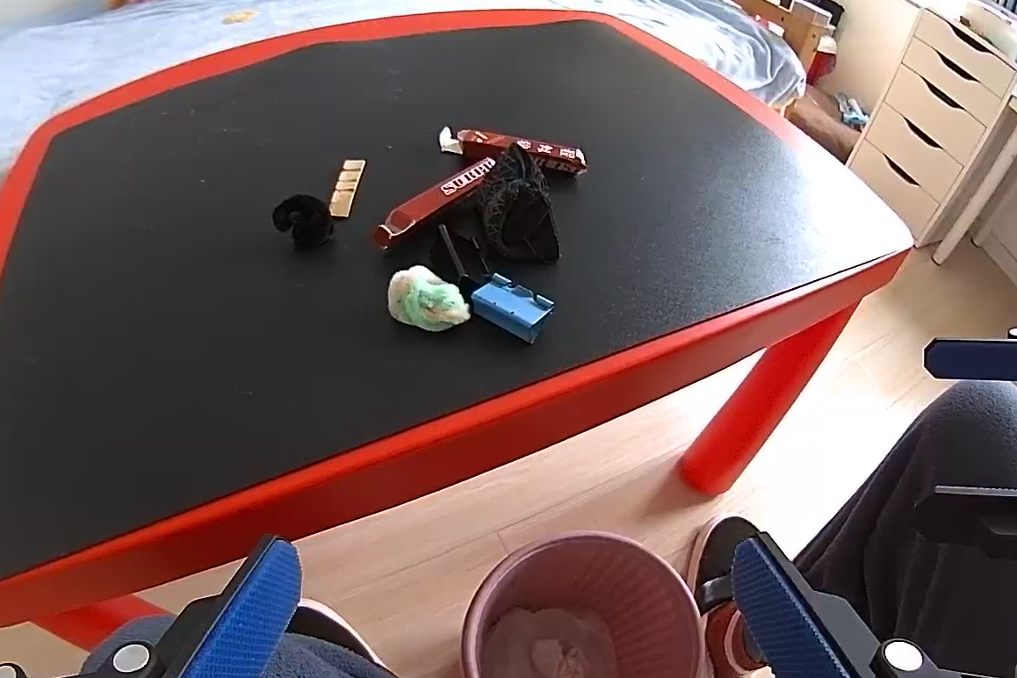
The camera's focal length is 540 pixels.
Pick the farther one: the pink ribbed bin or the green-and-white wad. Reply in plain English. Of the pink ribbed bin and the green-and-white wad, the one with the larger depth is the pink ribbed bin.
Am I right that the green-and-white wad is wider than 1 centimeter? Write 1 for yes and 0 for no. 1
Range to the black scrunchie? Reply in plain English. The black scrunchie appears at a camera distance of 25.4 centimeters.
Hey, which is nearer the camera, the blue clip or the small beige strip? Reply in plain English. Between the small beige strip and the blue clip, the nearer to the camera turns out to be the blue clip.
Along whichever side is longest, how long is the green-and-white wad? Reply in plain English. Lengthwise, the green-and-white wad comes in at around 3.7 centimeters.
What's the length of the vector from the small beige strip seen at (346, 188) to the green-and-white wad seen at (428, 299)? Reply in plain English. The small beige strip and the green-and-white wad are 11.7 centimeters apart.
